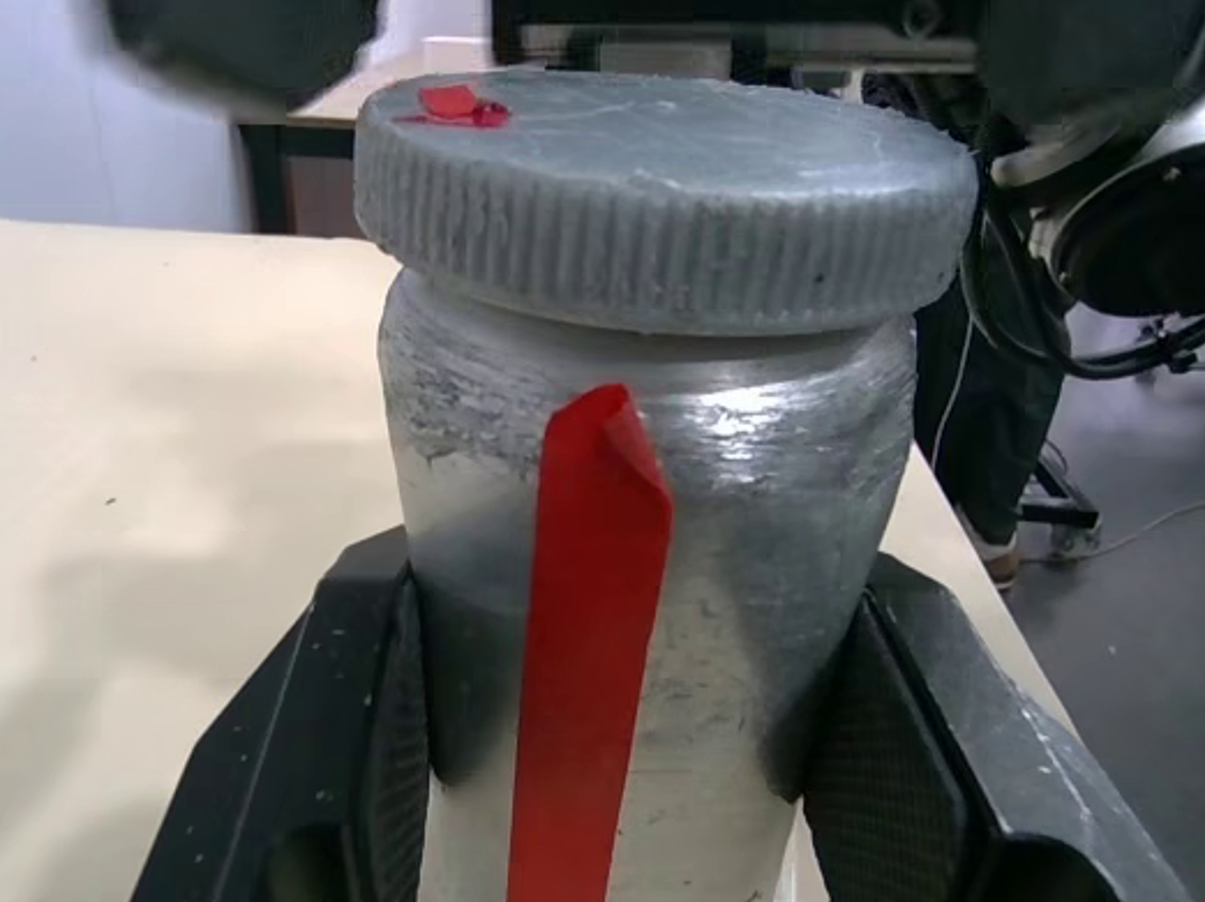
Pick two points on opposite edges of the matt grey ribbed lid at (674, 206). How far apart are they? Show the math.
Actual size ≈ 4.4 cm
Edge pixels: (356, 185), (968, 226)
Apparent size = √((968 − 356)² + (226 − 185)²) = 613 px
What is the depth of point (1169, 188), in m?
0.269
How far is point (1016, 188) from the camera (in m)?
0.291
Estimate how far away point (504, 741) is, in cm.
7.6
